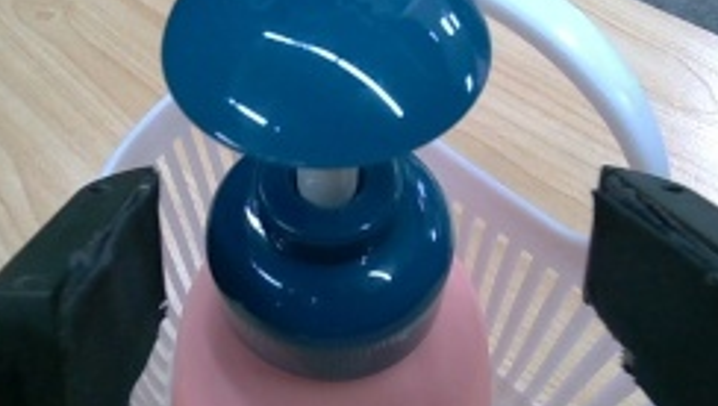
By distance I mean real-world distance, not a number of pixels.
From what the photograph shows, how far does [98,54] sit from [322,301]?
0.877 feet

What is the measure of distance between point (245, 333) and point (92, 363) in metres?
0.024

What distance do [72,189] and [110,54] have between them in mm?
79

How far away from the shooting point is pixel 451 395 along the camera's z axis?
0.377 feet

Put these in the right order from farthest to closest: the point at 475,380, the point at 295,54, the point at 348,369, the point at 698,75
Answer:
the point at 698,75
the point at 475,380
the point at 348,369
the point at 295,54

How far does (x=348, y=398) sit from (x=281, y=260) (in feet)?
0.129

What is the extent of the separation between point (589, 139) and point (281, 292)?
9.08 inches

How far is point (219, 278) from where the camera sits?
80mm

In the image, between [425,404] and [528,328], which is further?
[528,328]

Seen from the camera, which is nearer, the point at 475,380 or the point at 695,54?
the point at 475,380

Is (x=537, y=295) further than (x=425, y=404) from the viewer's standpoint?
Yes

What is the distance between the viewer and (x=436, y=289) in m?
0.080

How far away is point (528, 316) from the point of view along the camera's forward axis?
16.3 cm

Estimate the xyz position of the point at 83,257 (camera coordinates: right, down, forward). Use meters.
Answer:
(-0.030, 0.006, 0.068)

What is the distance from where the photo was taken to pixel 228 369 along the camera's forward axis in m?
0.109

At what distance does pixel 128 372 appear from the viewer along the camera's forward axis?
78mm

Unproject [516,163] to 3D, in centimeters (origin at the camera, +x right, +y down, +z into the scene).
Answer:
(6.5, -1.7, 26.9)

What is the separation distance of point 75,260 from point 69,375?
0.012 m

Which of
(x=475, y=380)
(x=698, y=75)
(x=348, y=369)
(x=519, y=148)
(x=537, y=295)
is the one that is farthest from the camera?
(x=698, y=75)

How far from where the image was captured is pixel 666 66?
29.9cm

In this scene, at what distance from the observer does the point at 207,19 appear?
0.173 ft

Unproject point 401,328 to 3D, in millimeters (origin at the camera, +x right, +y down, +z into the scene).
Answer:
(5, 15, 78)

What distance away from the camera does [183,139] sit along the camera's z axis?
6.61 inches
